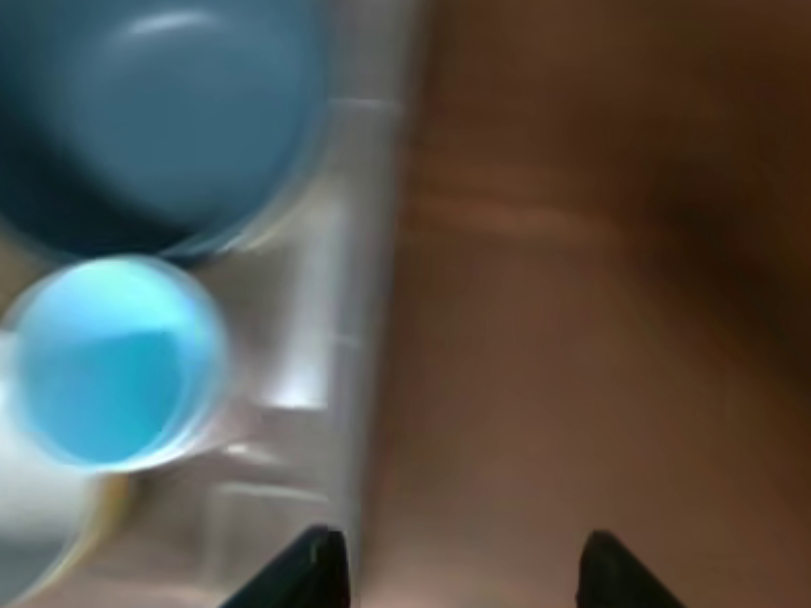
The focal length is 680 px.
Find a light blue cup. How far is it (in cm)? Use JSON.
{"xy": [121, 372], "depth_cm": 25.5}
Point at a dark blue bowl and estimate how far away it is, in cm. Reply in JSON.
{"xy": [135, 90], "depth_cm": 33.8}
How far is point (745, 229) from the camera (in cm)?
34.8
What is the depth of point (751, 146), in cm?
35.5
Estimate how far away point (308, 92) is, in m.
0.334
